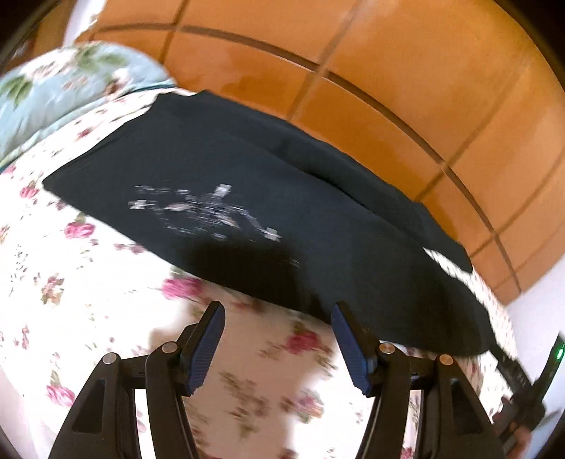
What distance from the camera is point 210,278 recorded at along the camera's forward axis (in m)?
0.152

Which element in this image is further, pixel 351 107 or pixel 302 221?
pixel 351 107

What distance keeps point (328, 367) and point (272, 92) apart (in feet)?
1.679

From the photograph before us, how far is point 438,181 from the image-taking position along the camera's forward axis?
0.451 m

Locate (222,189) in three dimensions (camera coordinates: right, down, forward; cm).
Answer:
(-5.5, -5.3, 20.6)

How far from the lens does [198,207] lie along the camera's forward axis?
18.2cm

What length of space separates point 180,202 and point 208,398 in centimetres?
15.7

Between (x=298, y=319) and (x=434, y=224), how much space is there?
53.8 cm

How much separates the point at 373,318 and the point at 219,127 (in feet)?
1.000

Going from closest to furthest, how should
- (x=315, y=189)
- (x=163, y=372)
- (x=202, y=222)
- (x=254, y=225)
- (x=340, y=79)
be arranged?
1. (x=163, y=372)
2. (x=202, y=222)
3. (x=254, y=225)
4. (x=315, y=189)
5. (x=340, y=79)

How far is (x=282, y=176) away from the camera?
260 millimetres

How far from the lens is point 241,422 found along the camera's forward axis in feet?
0.329

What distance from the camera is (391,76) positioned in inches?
12.29

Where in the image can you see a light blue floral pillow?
[64,88]

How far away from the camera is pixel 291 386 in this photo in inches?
5.13

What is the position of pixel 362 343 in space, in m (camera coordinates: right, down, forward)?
(0.034, 0.041, 0.076)

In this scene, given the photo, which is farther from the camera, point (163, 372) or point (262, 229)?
point (262, 229)

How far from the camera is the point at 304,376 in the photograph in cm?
13.9

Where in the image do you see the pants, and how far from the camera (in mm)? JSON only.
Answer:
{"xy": [283, 211], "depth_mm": 225}
